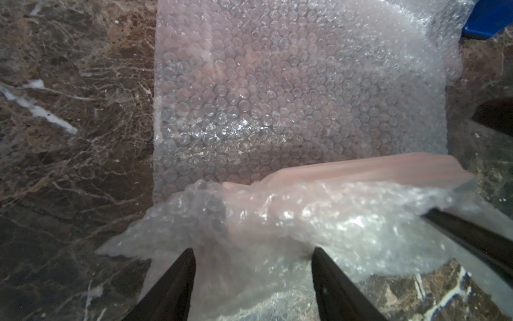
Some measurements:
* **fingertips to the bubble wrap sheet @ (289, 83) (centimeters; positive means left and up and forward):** (-3.5, +6.9, +11.7)
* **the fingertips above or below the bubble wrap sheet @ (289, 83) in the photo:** below
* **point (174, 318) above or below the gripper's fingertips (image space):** below
